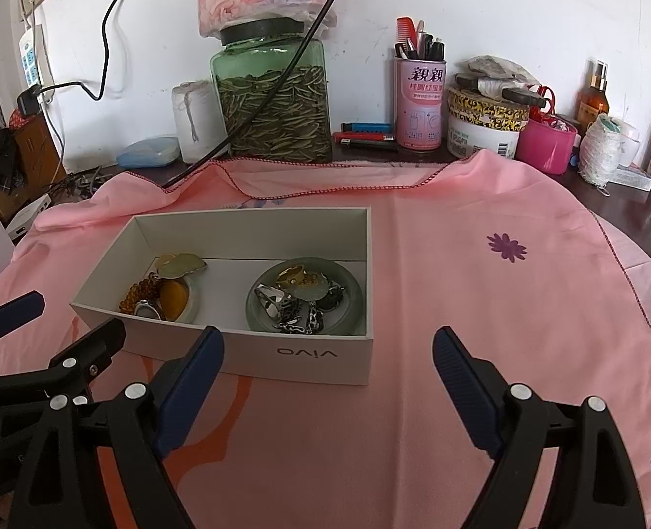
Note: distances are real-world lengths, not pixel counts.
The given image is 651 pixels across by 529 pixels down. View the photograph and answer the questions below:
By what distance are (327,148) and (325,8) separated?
0.494 feet

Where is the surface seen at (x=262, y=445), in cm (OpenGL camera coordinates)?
(-3.1, -9.0, -12.6)

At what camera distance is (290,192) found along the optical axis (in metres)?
0.282

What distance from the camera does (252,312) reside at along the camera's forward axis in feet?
0.575

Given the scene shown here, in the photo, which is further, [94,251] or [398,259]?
[94,251]

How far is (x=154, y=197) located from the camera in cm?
26.9

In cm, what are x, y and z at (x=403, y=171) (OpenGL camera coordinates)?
(7.6, 8.9, -27.1)

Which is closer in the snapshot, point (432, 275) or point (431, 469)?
point (431, 469)

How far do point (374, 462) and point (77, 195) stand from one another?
23.76 inches

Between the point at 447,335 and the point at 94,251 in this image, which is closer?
the point at 447,335

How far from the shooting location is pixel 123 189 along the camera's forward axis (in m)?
0.266

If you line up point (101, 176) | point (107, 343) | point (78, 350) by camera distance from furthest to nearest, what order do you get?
point (101, 176) → point (107, 343) → point (78, 350)

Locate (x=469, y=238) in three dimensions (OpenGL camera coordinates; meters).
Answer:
(0.115, 0.020, -0.219)

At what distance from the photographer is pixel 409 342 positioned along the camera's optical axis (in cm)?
16.1

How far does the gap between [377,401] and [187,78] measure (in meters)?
0.475

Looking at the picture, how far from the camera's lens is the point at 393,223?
0.779 ft

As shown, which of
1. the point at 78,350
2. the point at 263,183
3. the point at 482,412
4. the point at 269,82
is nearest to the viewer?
the point at 482,412

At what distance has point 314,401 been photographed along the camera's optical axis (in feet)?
0.465

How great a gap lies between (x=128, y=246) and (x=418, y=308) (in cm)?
21.6

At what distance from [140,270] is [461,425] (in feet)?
0.811

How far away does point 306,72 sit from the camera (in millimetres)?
236

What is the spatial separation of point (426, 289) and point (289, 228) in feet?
0.324

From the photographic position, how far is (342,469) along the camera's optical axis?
0.377 ft
